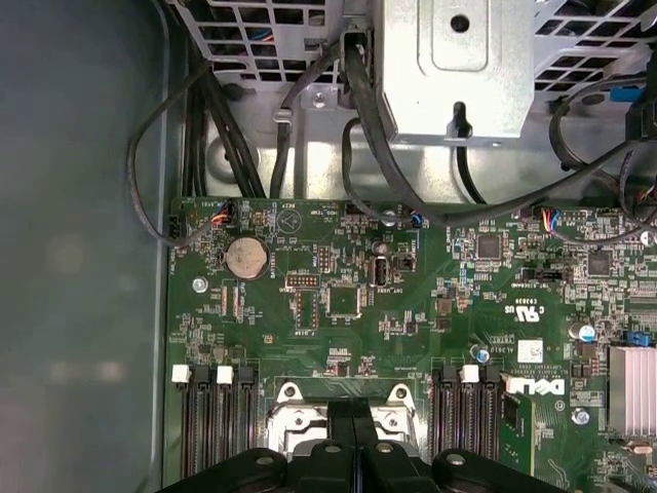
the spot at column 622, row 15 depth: 150 mm.
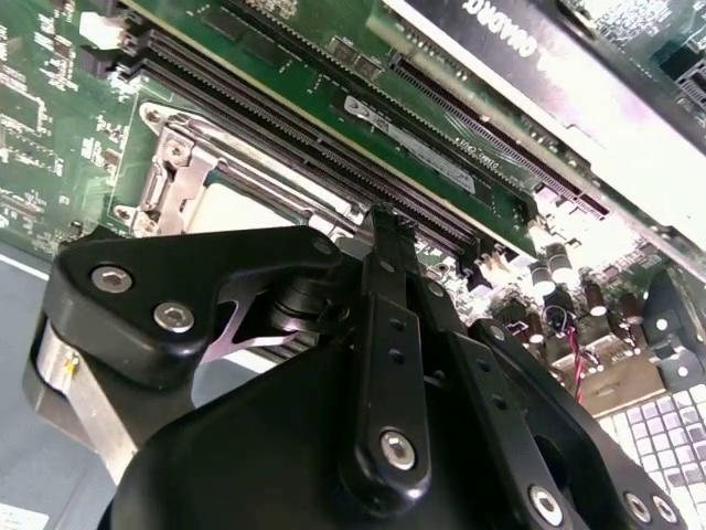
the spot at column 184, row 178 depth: 163 mm.
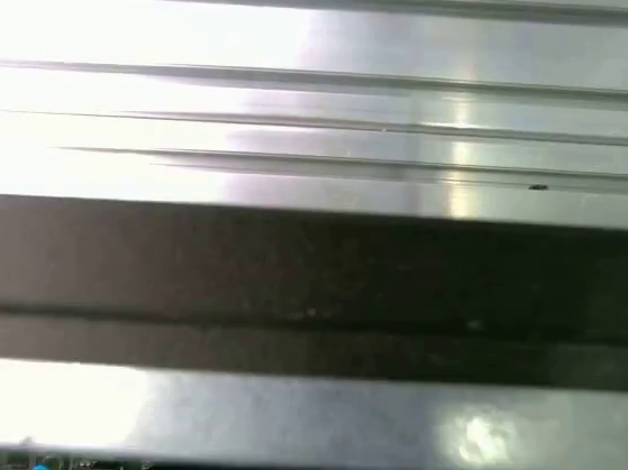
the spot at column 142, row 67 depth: 204 mm.
